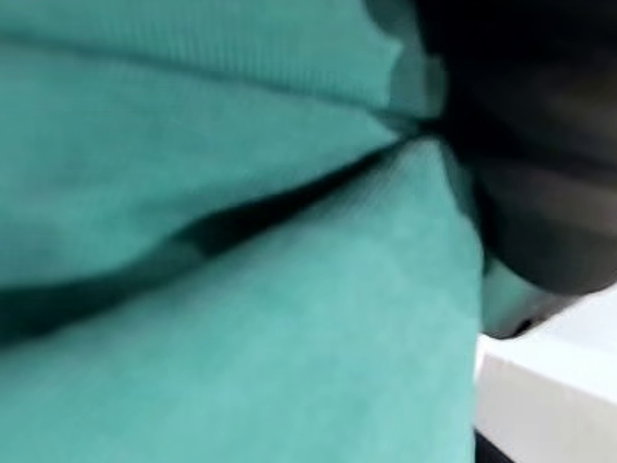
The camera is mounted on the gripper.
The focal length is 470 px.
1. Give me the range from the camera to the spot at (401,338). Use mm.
76 mm.
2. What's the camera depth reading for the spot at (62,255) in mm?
67 mm.
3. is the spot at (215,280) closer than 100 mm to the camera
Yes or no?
Yes.
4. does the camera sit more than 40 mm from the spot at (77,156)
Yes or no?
Yes.
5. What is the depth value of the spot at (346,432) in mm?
71 mm.
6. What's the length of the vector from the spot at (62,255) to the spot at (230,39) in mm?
36 mm.
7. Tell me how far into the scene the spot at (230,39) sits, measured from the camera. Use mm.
67 mm.
